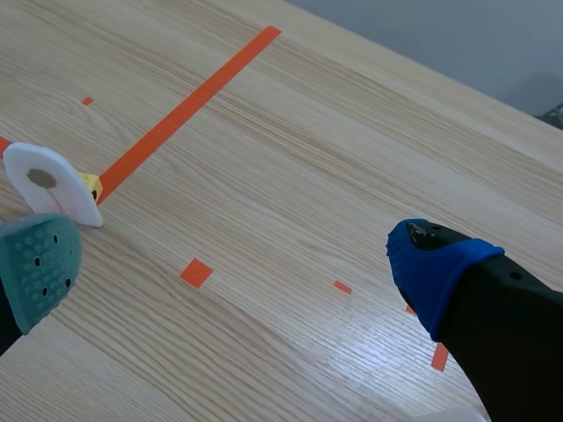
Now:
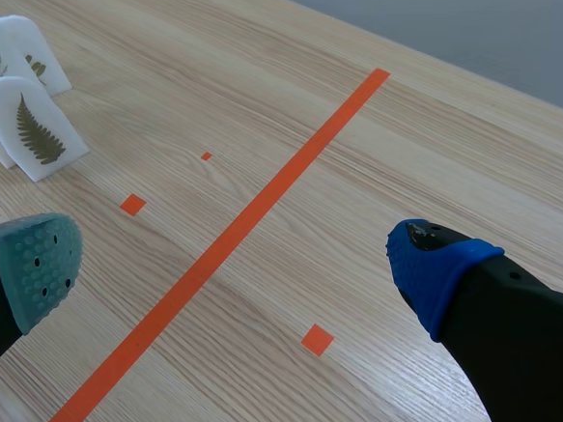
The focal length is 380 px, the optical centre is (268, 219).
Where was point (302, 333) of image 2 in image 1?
[181, 268]
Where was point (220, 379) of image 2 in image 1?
[92, 315]
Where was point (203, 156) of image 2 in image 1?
[84, 101]
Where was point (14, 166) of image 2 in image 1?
out of view
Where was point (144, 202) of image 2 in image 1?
[14, 145]
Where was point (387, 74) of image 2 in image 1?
[279, 32]
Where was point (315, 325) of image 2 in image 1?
[194, 260]
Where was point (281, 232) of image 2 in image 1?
[164, 173]
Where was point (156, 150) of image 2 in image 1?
[31, 93]
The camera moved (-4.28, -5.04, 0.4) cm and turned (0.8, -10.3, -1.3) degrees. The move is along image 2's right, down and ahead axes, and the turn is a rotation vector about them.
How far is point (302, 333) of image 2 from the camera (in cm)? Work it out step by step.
Same point in image 1: (181, 268)
Lens distortion: small
Without the rotation = (181, 268) rotated by (-0.8, 10.3, 1.3) degrees = (250, 271)
Disparity in y = 271 - 333 = -62 px
Pixels from centre = 271 - 219 = 52 px
Depth = (focal length × move down - pixels from centre × move ahead) / disparity = (380 × (-5.04) - 52 × 0.4) / (-62) = (-1915.2 - 20.8) / (-62) = -1936 / (-62) = 31.2 cm
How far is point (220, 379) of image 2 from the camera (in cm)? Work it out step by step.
Same point in image 1: (92, 315)
Lens distortion: small
Without the rotation = (92, 315) rotated by (-0.8, 10.3, 1.3) degrees = (167, 311)
Disparity in y = 311 - 379 = -68 px
Pixels from centre = 311 - 219 = 92 px
Depth = (focal length × move down - pixels from centre × move ahead) / disparity = (380 × (-5.04) - 92 × 0.4) / (-68) = (-1915.2 - 36.8) / (-68) = -1952 / (-68) = 28.7 cm
